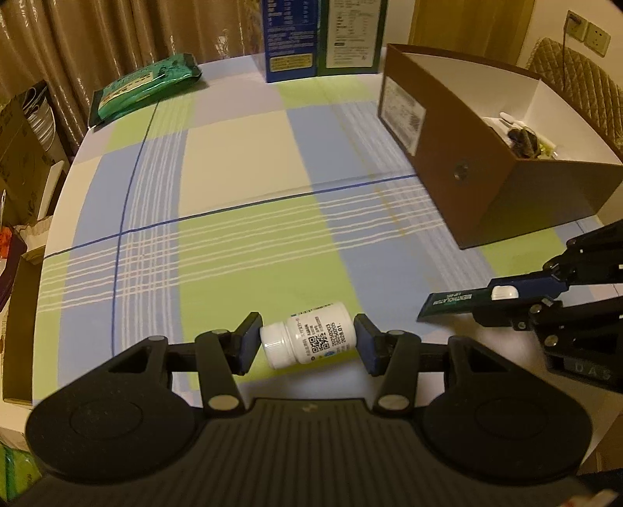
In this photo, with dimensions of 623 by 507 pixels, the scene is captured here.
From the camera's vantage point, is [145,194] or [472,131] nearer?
[472,131]

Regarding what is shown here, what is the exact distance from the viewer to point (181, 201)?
0.957ft

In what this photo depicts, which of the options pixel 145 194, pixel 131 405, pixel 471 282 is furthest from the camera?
pixel 145 194

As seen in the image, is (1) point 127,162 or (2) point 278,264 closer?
(2) point 278,264

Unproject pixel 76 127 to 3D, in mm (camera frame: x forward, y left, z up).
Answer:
(1016, 1180, 620)

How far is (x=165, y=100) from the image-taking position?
42.2 centimetres

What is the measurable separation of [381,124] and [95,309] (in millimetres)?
414

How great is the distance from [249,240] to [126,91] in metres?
0.386

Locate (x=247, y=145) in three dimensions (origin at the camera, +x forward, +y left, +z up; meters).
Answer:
(0.342, 0.077, 0.130)

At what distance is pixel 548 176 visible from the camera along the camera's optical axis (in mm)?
183

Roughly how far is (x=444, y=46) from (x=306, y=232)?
0.748 m

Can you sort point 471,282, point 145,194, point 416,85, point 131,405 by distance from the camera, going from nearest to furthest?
point 131,405 → point 471,282 → point 416,85 → point 145,194

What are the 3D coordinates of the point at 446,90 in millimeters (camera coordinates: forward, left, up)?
(218, -127, 147)

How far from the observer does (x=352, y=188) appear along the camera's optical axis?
30.5cm

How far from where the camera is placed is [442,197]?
0.903 feet

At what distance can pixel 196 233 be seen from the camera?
0.270 meters

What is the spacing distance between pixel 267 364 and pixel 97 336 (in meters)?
0.162

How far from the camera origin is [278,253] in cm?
25.9

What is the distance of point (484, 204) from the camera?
0.691ft

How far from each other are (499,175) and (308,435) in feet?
0.723

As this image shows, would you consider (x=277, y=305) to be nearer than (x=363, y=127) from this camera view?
Yes

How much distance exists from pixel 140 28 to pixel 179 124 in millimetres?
1040

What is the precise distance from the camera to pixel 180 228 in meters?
0.272
